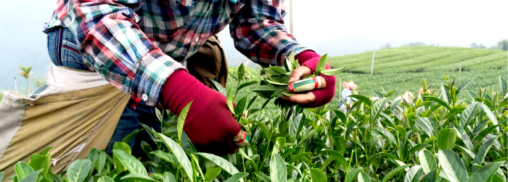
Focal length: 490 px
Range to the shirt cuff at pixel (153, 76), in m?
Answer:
1.065 m
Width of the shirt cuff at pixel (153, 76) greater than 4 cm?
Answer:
yes
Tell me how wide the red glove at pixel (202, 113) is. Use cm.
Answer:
10.4 cm
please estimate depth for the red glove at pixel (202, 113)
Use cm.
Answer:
99.5 cm
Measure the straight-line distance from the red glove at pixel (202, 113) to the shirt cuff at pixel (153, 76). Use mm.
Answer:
153 mm
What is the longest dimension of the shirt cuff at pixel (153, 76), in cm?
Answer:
11.6 cm
